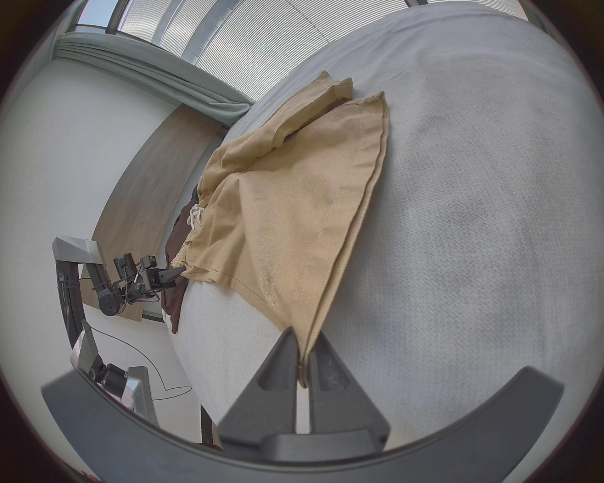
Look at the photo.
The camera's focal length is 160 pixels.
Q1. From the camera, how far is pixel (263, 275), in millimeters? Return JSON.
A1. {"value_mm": 135}

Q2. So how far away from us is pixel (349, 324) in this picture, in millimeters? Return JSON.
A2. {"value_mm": 87}

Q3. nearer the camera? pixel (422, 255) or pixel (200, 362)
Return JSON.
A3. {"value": "pixel (422, 255)"}

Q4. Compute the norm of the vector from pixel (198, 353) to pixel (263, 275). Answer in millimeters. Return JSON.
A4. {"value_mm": 229}

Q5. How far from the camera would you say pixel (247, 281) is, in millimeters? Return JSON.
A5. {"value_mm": 169}

